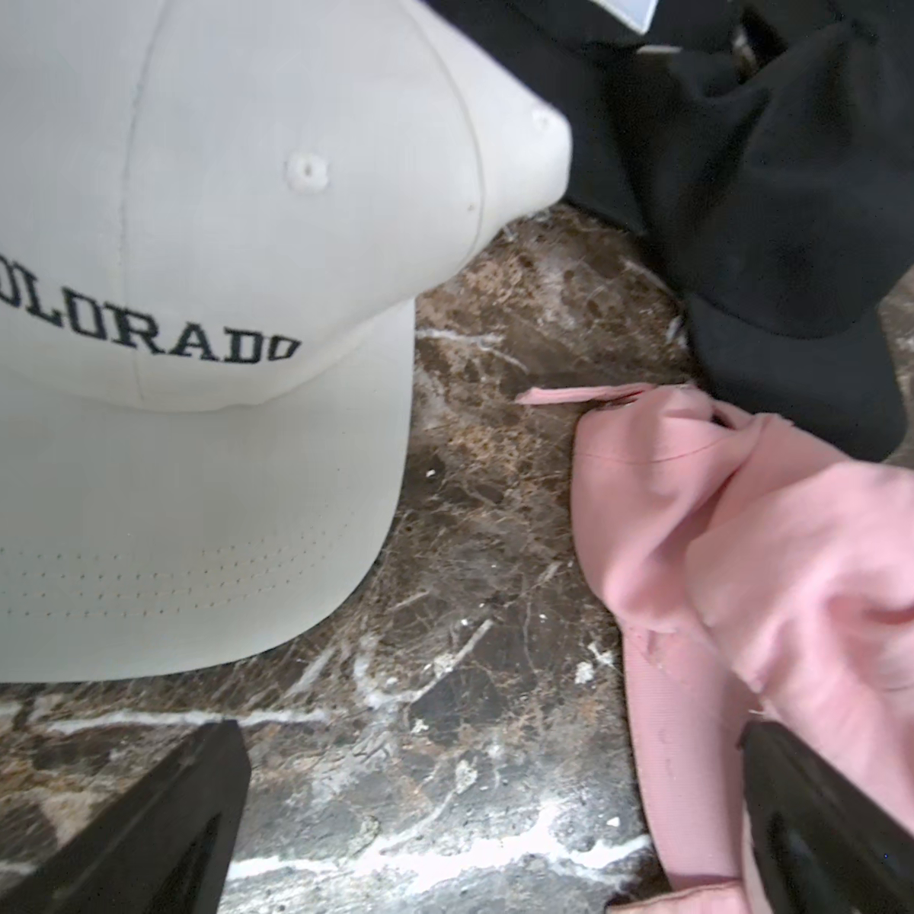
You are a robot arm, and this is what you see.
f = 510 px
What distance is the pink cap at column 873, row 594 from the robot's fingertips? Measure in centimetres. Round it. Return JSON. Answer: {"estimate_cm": 13}
